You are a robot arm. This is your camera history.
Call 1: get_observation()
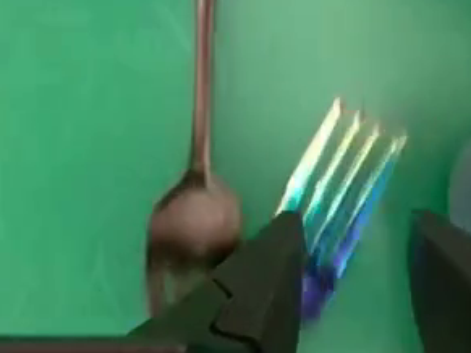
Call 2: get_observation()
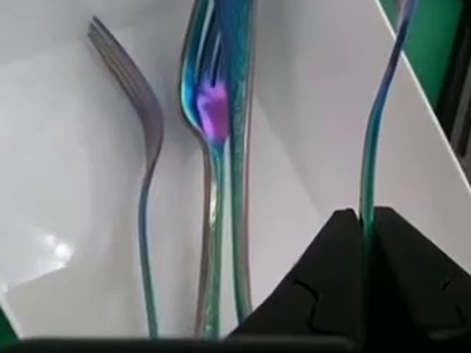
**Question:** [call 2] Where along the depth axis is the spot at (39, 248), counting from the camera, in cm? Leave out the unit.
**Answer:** 18.2

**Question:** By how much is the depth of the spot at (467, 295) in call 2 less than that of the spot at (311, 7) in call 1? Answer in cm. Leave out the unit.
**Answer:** 9.7

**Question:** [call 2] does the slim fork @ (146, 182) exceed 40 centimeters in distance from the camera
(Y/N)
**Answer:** N

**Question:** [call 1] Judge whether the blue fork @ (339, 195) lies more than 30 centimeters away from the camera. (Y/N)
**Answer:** N

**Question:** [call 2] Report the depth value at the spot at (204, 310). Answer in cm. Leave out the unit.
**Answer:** 19.5

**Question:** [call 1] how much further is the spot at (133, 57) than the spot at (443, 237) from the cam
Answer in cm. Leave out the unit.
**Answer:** 8.1

